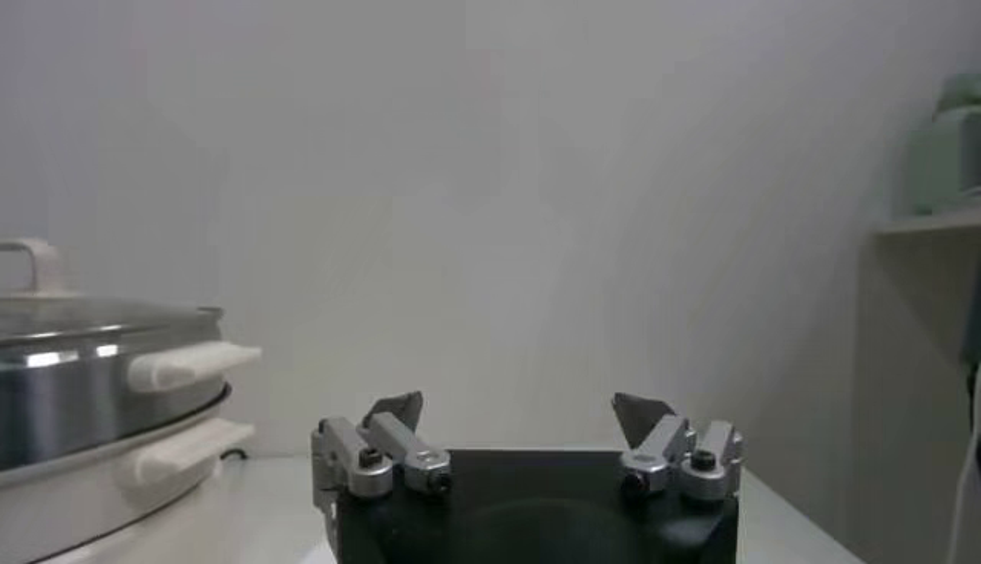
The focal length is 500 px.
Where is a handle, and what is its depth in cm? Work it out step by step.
Position in the image: (164, 371)
Endpoints: (127, 379), (259, 352)
Size in pixels = √((259 − 127)² + (379 − 352)²) = 135 px
True size ≈ 9.1 cm
Distance = focal length × true size ÷ size in pixels = 500 × 9.1 ÷ 135 = 33.7 cm
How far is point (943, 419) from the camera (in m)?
0.73
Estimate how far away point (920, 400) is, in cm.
73.1
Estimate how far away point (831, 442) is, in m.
0.73
